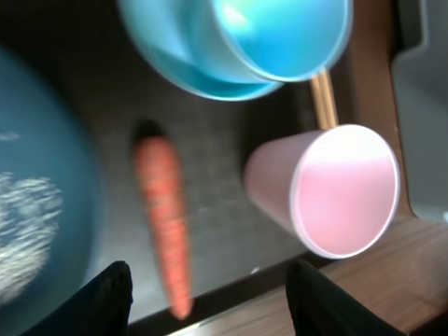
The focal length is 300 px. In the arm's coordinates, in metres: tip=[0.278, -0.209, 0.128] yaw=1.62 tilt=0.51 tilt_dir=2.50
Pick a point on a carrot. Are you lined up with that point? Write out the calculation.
Carrot: at (158, 166)
Spot straight below the gripper: (151, 208)
Gap right in the image ~ 0.004 m
Gap up in the image ~ 0.028 m
Image right, in the arm's axes = (cos(yaw), sin(yaw)) = (cos(1.62), sin(1.62)) = (-0.049, 0.999)
Image up, in the arm's axes = (-sin(yaw), cos(yaw)) = (-0.999, -0.049)
Move = gap right * image right + gap up * image up = 0.004 * (-0.049, 0.999) + 0.028 * (-0.999, -0.049) = (-0.028, 0.003) m
New position = tip + move = (0.278, -0.209) + (-0.028, 0.003) = (0.250, -0.206) m
Distance to move = sqrt((-0.028)**2 + 0.003**2) = 0.028 m
Lined up (within 0.02 m)? 0.028 >= 0.02, so no
